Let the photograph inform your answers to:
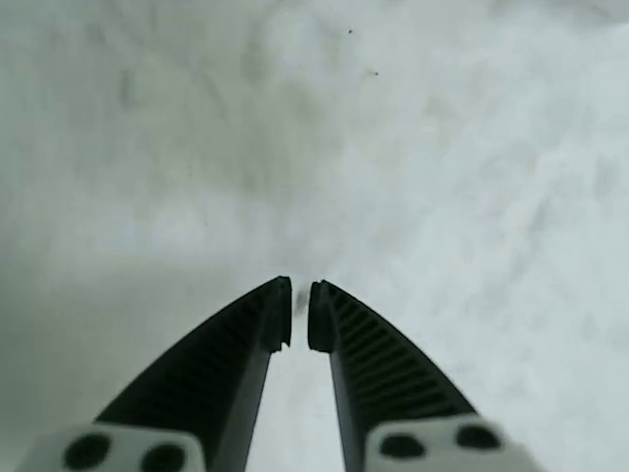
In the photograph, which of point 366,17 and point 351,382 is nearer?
point 351,382

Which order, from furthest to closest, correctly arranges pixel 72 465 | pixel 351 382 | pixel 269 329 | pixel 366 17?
pixel 366 17, pixel 269 329, pixel 351 382, pixel 72 465

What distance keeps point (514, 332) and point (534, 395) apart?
1.03 inches

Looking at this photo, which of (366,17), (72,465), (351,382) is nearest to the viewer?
(72,465)

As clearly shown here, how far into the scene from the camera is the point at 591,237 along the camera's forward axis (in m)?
0.163

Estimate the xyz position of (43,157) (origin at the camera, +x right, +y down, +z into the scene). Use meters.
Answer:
(-0.092, -0.027, 0.157)

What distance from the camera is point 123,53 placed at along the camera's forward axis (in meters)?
0.152

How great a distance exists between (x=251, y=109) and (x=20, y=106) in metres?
0.078

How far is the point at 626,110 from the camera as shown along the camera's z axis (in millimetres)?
154

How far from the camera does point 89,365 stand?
0.173 metres

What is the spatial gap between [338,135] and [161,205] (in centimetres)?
6.5

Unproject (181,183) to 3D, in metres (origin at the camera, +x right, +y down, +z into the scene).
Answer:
(-0.046, -0.018, 0.158)

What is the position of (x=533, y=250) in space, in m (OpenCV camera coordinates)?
(0.076, 0.005, 0.163)

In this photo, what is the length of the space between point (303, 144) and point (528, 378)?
0.118 m

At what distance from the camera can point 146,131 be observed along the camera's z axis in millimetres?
156

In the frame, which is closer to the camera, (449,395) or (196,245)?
(449,395)

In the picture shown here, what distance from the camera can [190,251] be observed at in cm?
16.2

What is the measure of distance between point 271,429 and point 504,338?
0.093 m

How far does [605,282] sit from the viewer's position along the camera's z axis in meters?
0.166

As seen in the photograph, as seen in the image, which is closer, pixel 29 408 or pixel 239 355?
pixel 239 355

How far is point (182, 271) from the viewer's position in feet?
0.537

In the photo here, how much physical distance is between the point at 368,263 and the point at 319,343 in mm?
44

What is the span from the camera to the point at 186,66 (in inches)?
5.95
